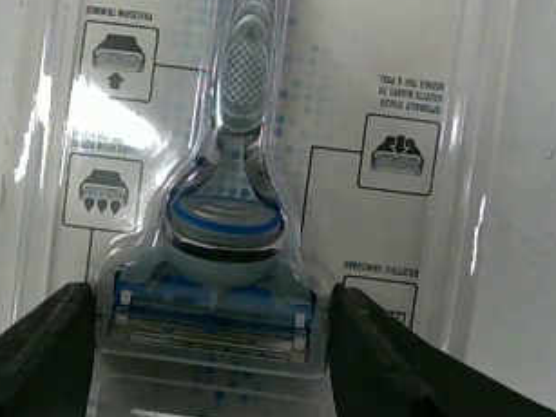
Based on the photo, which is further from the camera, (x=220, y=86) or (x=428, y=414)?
(x=220, y=86)

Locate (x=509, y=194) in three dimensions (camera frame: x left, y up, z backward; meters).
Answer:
(-0.072, 0.004, -0.230)

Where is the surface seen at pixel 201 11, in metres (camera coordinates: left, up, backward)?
(0.016, 0.041, -0.146)

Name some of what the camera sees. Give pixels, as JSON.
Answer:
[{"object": "clear blister pack", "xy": [254, 185]}]

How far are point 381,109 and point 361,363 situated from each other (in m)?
0.058

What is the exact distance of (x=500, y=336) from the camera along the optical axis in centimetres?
24.2

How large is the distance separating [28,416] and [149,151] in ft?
0.220

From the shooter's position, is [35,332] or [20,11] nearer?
[35,332]

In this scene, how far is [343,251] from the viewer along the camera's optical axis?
5.96 inches

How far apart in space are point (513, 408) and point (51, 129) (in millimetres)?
107

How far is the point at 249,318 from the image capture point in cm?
14.0

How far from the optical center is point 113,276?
0.464 ft

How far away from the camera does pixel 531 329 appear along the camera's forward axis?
9.47 inches

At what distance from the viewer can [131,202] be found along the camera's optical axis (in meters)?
0.148

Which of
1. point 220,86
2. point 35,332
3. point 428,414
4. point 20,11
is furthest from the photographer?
point 20,11

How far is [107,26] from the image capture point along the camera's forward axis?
0.146 m

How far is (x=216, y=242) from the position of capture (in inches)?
5.36
